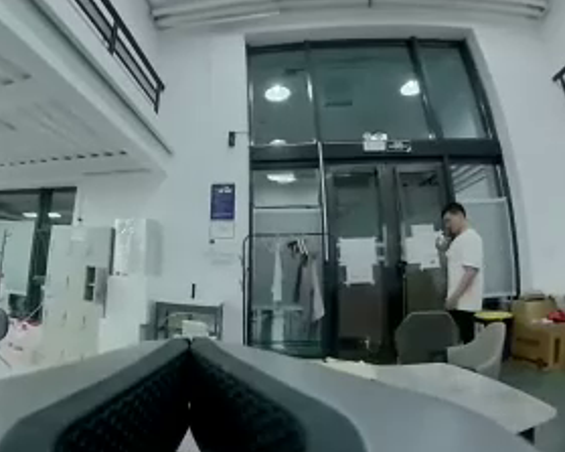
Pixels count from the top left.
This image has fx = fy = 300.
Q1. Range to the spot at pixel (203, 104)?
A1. 3.73 m

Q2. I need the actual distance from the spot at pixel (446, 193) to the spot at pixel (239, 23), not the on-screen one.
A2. 3.64 m

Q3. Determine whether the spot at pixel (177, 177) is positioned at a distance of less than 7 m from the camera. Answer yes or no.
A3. yes

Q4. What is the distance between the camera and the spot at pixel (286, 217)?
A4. 3.79 m

